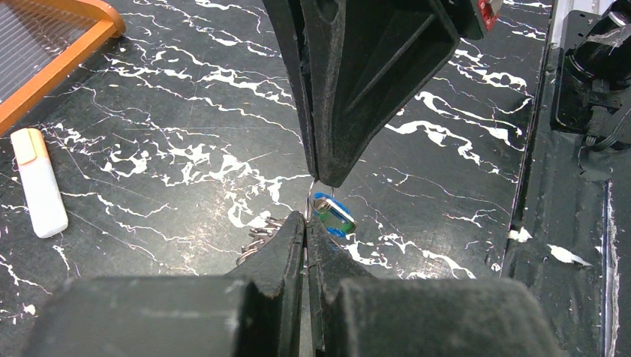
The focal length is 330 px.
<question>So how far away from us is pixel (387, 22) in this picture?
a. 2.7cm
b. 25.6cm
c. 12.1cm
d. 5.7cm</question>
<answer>c</answer>
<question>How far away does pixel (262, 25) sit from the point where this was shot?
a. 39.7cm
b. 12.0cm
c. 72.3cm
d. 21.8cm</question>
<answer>a</answer>
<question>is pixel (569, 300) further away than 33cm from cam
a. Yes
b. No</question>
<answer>b</answer>
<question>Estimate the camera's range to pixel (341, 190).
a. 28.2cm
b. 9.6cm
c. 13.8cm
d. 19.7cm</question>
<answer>a</answer>
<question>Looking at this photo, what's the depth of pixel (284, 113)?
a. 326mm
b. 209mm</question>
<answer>a</answer>
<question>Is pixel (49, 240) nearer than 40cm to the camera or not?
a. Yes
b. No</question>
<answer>a</answer>
